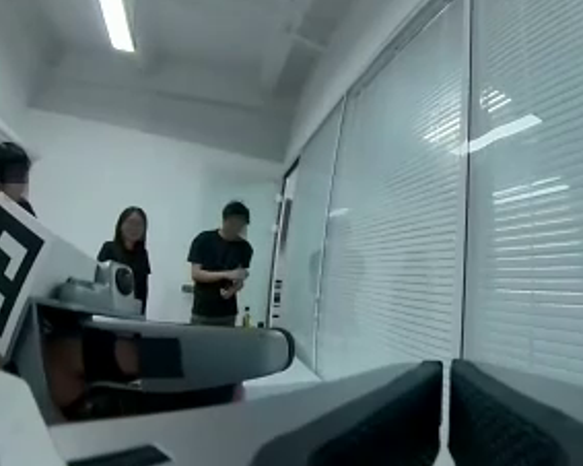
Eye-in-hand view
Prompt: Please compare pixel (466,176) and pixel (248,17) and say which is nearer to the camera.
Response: pixel (466,176)

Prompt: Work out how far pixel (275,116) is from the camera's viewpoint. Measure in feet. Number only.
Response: 12.8

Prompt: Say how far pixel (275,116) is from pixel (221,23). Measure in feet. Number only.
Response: 4.1

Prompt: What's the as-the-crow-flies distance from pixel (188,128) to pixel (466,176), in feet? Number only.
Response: 11.8

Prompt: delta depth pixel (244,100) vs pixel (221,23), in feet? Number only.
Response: 3.0

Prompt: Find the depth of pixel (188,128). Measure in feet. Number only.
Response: 12.1

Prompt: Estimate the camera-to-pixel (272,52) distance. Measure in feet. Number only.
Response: 10.1

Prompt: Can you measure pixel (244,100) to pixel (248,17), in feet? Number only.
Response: 3.7

